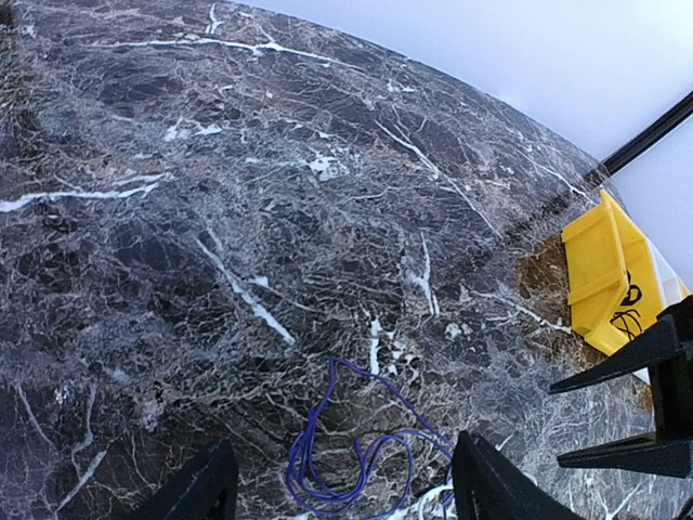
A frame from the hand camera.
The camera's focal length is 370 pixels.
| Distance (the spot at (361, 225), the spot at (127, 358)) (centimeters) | 18 |
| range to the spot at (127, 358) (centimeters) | 17 |
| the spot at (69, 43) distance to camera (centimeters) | 23 |
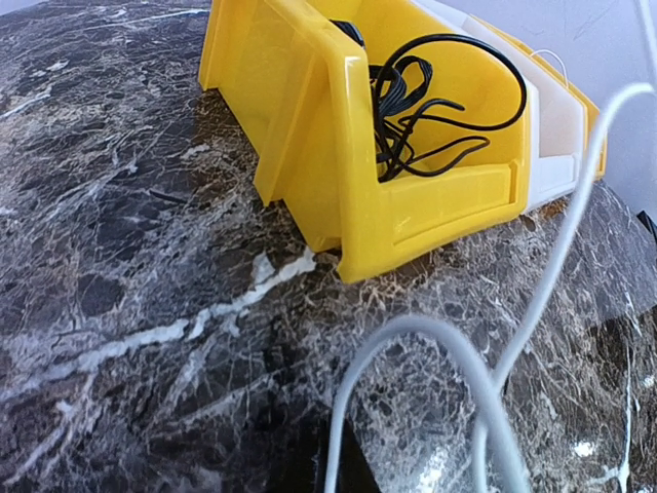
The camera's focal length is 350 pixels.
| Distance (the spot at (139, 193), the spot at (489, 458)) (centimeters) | 17 |
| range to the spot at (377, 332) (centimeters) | 13 |
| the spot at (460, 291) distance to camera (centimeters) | 15 |
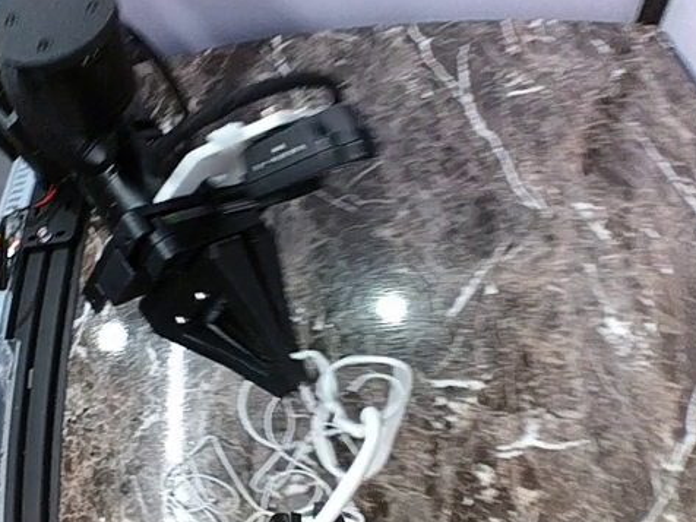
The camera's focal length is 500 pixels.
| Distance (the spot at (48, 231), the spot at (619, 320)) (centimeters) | 53 |
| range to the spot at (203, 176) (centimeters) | 21 |
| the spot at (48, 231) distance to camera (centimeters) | 43 |
